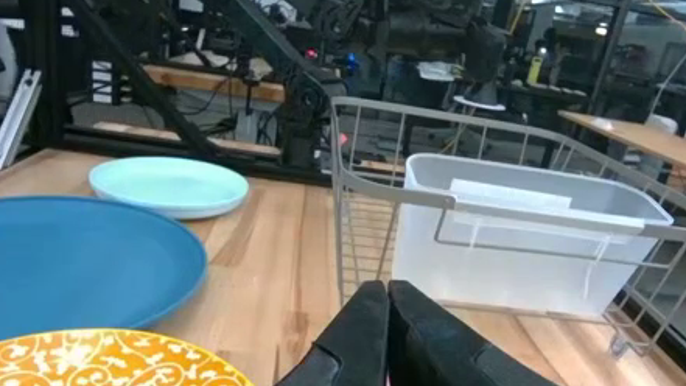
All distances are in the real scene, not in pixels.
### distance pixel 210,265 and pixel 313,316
0.121 metres

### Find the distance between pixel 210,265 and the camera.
0.479 metres

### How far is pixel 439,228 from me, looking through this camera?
0.337 metres

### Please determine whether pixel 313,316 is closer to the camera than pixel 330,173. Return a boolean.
True

